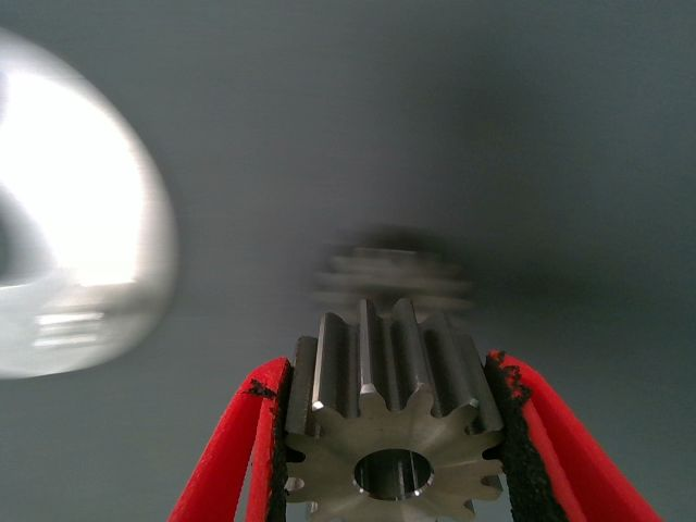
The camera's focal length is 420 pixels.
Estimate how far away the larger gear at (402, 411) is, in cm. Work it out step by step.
Physical size: about 4.0 cm
Endpoints: (288, 411), (497, 411)
Apparent size = 497 - 288 = 209 px
Distance from the camera = focal length * physical size / apparent size = 420 * 4.0 / 209 = 8.0 cm
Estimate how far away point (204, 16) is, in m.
0.128
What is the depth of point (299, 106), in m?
0.141
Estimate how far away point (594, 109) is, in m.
0.142
